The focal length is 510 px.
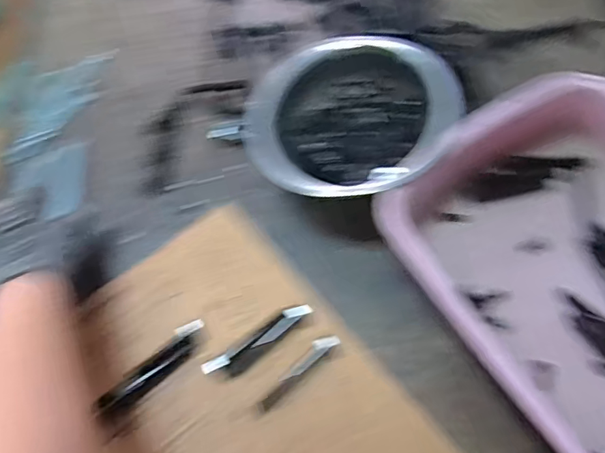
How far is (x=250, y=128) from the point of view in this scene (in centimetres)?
47.0

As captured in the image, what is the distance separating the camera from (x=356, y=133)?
1.638 feet

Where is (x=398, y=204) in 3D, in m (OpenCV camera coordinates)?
(0.077, -0.018, 0.401)

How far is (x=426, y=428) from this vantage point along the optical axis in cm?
37.4

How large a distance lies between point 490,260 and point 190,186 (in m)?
0.29

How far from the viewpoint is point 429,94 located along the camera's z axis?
1.449 feet

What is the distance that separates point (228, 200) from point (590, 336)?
1.097ft

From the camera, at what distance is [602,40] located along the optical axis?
0.53 metres

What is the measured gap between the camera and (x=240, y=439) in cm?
38.7

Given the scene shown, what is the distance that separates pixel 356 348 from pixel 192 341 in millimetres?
136

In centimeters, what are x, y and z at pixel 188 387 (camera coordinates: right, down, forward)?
(-8.8, 12.6, 40.7)

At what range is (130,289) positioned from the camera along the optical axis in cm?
45.8

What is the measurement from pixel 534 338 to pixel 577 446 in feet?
0.31

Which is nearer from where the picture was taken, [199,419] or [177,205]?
[199,419]

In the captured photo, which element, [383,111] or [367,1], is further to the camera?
[367,1]

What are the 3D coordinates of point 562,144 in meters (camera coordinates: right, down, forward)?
(0.233, -0.073, 0.439)

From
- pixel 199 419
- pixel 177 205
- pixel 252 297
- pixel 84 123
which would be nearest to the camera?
pixel 199 419

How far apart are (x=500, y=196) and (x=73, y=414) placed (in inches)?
14.31

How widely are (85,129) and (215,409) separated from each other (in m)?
0.34

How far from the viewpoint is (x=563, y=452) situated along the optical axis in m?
0.31

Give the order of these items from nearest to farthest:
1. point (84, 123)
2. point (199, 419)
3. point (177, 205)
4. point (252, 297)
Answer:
point (199, 419) → point (252, 297) → point (177, 205) → point (84, 123)

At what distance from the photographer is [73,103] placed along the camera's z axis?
585 mm

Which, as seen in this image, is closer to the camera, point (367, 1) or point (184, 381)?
point (184, 381)
